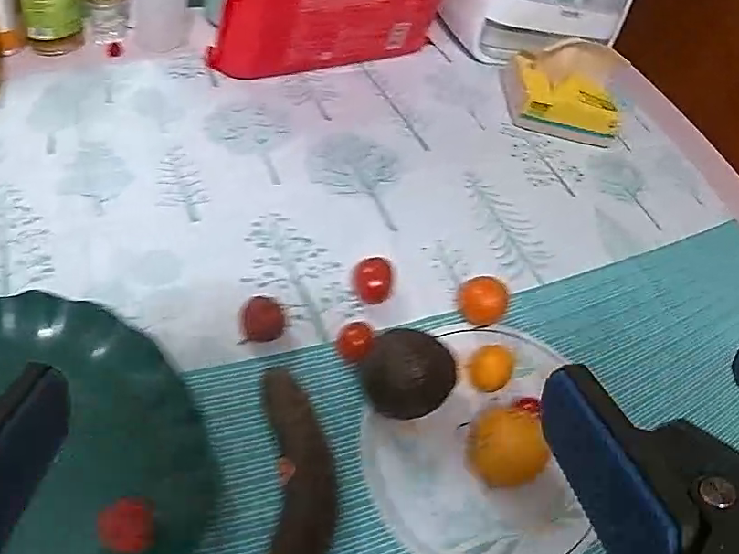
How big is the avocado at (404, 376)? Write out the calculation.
Actual span ≈ 5.8 cm
Opposite edges: (381, 414), (431, 335)
Apparent span = √((431 − 381)² + (414 − 335)²) = 93 px
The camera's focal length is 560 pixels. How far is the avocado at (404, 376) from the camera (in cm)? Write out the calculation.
Depth = focal length × actual span / apparent span = 560 × 5.8 / 93 = 34.9 cm
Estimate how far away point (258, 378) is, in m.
0.363
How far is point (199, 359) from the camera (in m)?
0.367
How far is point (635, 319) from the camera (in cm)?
43.7
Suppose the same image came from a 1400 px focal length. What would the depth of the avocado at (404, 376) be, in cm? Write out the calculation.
Depth = focal length × actual span / apparent span = 1400 × 5.8 / 93 = 87.3 cm
